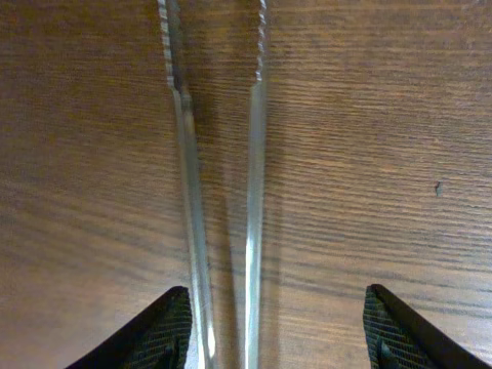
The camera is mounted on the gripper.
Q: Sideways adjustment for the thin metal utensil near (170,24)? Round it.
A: 5cm to the left
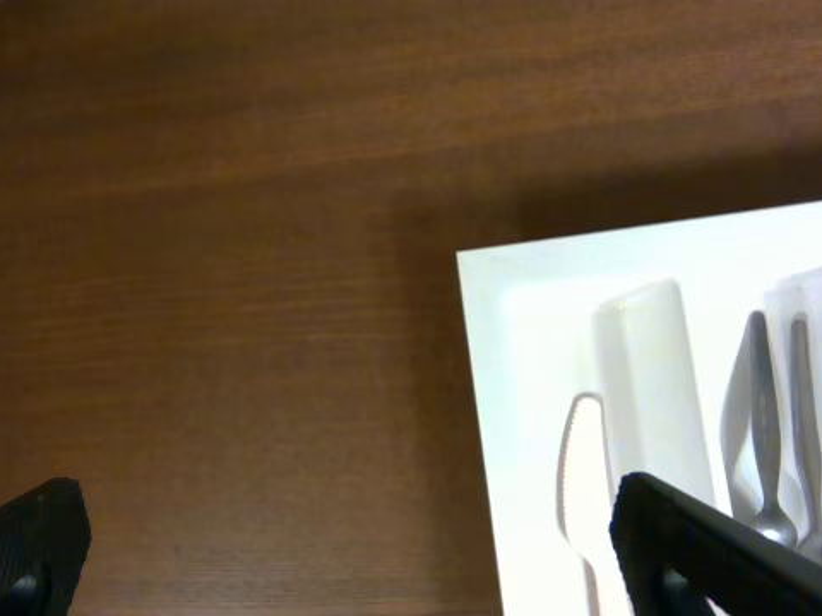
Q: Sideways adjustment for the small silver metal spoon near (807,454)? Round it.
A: 22cm to the right
